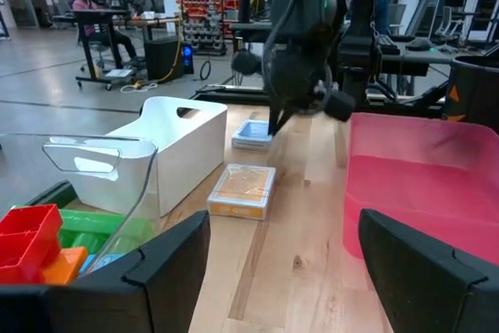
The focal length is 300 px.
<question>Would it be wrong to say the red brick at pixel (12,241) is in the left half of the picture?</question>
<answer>No</answer>
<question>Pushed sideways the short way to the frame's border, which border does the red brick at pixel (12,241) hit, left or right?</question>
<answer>Left</answer>
